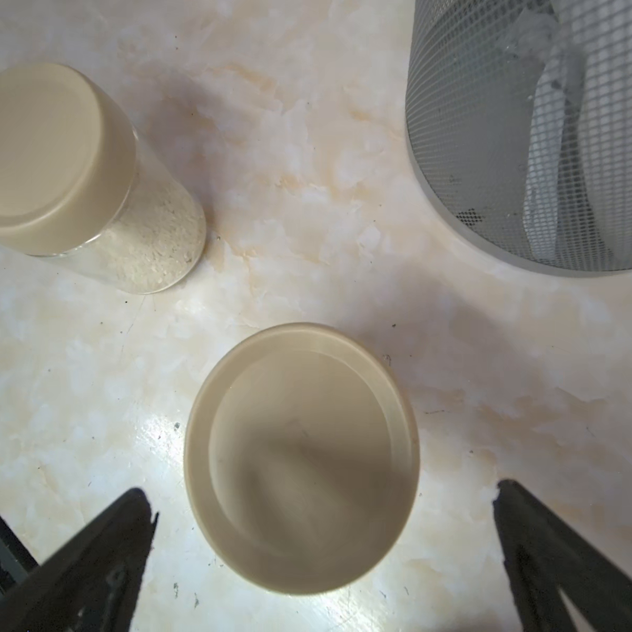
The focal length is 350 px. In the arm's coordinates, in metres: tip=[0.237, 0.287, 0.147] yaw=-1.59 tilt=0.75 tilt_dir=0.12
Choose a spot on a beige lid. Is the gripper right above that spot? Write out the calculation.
Beige lid: pixel (38, 152)
Spot straight below the gripper: (334, 487)
Gap right in the picture: about -0.130 m
Gap up in the picture: about 0.125 m
Picture right, in the arm's axes = (cos(yaw), sin(yaw)) = (cos(-1.59), sin(-1.59)) = (-0.019, -1.000)
Picture up, in the arm's axes = (-sin(yaw), cos(yaw)) = (1.000, -0.019)
Move = gap right * picture right + gap up * picture up = -0.130 * (-0.019, -1.000) + 0.125 * (1.000, -0.019) = (0.127, 0.128) m
Target = tip + move = (0.237, 0.287) + (0.127, 0.128) = (0.364, 0.415) m
Distance to move = sqrt(0.127^2 + 0.128^2) = 0.180 m
Lined up (within 0.02 m)? 0.180 >= 0.02, so no
